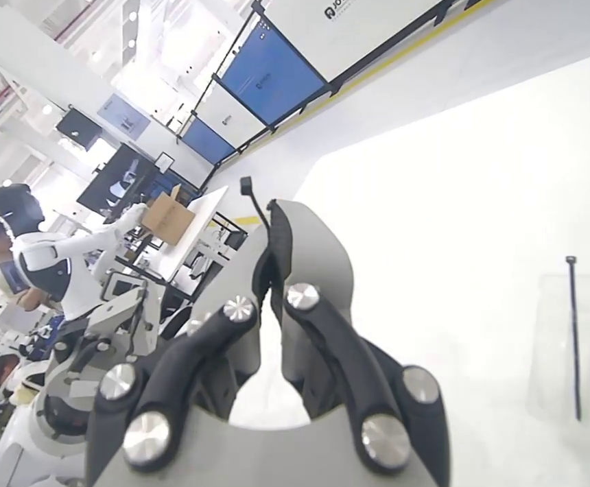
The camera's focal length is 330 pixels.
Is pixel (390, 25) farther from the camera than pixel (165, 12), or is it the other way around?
pixel (165, 12)
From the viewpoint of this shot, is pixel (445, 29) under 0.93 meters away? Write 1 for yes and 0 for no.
0
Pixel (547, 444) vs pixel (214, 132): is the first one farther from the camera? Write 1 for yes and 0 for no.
0
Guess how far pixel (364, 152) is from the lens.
approximately 0.60 meters
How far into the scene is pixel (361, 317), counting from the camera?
approximately 0.38 meters
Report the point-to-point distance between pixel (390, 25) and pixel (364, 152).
approximately 2.29 meters
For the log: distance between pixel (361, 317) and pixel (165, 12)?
approximately 7.13 meters
